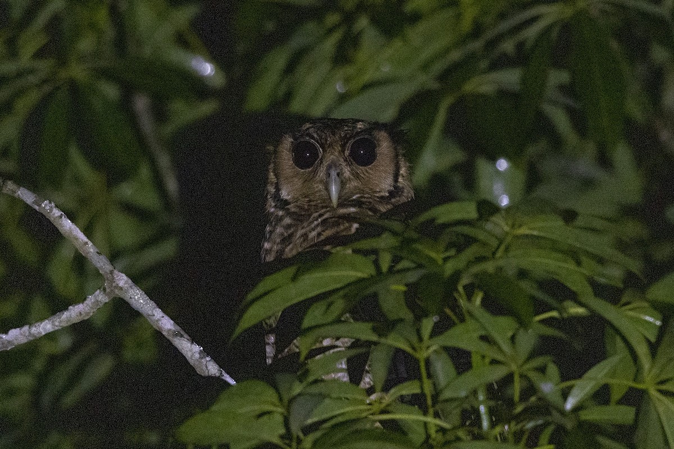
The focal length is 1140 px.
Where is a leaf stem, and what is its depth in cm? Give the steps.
Pixel: (427, 394)
Edge pixels: (421, 351), (432, 438)
Size in the image = sqrt((432 - 421)**2 + (438 - 351)**2) = 88 px
Real size ~ 6.0 cm
Depth = focal length * real size / size in the image = 1140 * 6.0 / 88 = 77.7 cm
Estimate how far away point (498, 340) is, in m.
0.761
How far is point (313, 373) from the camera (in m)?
0.778
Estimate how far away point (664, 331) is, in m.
0.797
